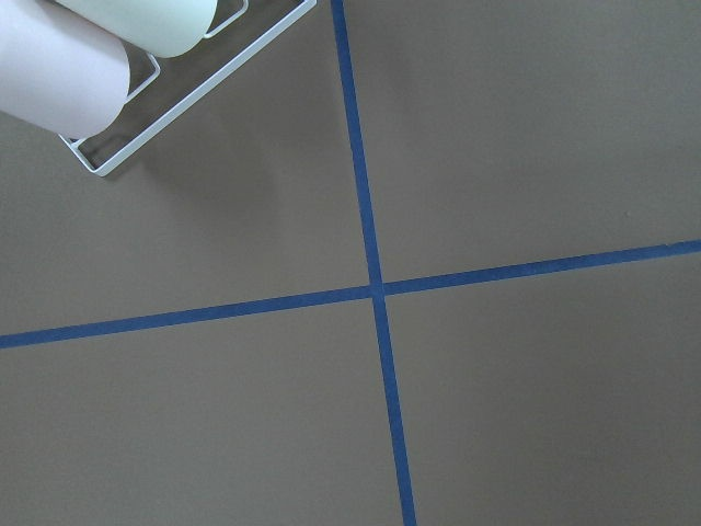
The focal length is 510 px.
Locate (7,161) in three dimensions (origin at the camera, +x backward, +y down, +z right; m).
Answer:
(-0.406, -0.084, -0.275)

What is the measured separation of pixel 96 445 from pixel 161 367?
0.256 ft

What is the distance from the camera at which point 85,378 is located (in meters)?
0.40

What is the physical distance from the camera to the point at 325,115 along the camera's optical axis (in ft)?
1.34

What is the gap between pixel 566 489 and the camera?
395 millimetres

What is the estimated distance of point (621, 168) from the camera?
40.7cm

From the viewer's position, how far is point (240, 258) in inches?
15.86

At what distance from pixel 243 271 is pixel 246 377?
0.08 m

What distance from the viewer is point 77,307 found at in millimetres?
401

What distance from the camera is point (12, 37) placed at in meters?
0.25

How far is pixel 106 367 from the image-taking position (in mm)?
399

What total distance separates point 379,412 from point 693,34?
15.66 inches

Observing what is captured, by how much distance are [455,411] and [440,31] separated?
0.996 feet

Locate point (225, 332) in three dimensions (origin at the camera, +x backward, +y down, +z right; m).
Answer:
(-0.400, 0.052, -0.099)

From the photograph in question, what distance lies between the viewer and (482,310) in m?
0.40

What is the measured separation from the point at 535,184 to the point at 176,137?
28.8cm

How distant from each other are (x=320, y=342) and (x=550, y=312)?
182mm

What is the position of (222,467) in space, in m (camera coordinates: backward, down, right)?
(-0.395, 0.156, -0.099)
